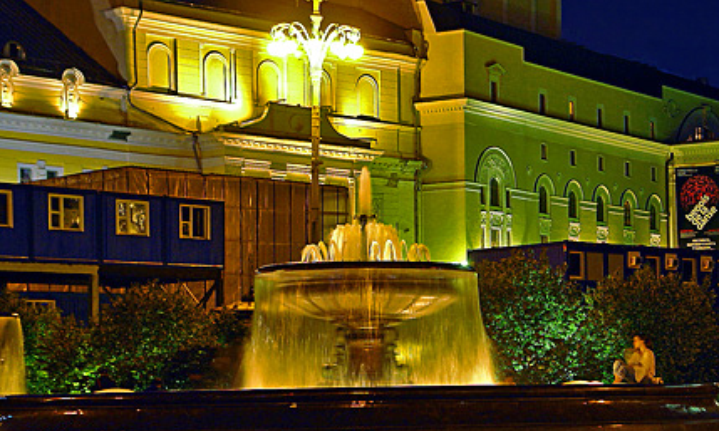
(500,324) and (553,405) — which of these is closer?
(553,405)

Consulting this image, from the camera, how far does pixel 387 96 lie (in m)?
63.5

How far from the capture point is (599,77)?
7379 cm

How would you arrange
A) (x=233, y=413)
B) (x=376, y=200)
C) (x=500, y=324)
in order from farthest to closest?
(x=376, y=200)
(x=500, y=324)
(x=233, y=413)

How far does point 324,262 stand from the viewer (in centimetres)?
1761

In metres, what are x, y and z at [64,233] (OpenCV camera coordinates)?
(-9.25, 0.60, 44.02)

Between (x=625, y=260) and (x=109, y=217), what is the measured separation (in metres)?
20.4

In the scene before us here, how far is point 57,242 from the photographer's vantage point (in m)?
43.8

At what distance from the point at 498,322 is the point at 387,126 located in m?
25.9

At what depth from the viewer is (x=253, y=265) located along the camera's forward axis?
49.5m

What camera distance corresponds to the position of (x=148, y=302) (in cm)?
3170

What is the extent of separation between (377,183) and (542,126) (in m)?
11.7

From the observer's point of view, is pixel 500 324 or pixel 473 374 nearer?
pixel 473 374

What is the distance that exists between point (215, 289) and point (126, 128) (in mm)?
7659

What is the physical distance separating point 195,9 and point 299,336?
40.3 meters

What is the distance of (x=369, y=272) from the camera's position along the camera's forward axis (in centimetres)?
1739

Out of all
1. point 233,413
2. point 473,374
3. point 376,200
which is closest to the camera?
point 233,413

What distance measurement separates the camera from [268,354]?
1851 centimetres

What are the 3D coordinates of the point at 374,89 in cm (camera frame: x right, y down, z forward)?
(72, -580, 6324)

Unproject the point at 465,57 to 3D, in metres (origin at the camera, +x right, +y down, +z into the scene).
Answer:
(4.97, -7.41, 63.96)

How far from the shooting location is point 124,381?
1207 inches

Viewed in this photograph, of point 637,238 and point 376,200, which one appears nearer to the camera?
point 376,200

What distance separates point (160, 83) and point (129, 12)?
10.00 ft
